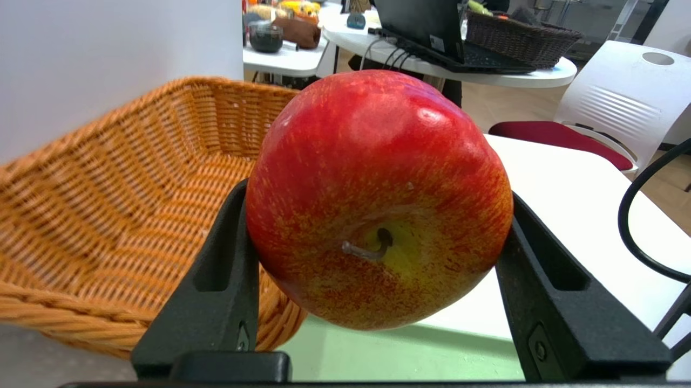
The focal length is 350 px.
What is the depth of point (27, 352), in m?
0.208
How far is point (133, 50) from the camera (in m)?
0.302
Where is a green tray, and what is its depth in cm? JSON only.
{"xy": [416, 352], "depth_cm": 23.5}
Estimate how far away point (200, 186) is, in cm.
34.6
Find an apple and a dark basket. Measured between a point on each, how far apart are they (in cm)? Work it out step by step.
Apple: at (380, 202), depth ~ 8.1 cm
Dark basket: at (536, 44), depth ~ 85.9 cm
Gap across the image ~ 60.3 cm
Depth gap = 85.9 - 8.1 = 77.8 cm
Straight-line distance = sqrt(gap across the image**2 + depth gap**2) = sqrt(60.3**2 + 77.8**2) = 98.4 cm
